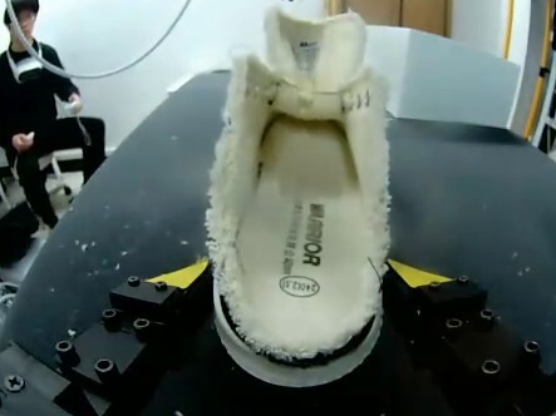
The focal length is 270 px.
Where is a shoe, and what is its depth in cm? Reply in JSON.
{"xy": [298, 213], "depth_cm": 14.4}
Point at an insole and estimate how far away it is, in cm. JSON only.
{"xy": [304, 238], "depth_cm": 13.1}
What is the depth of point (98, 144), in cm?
112.0
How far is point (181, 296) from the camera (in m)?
0.072
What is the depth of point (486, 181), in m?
0.239
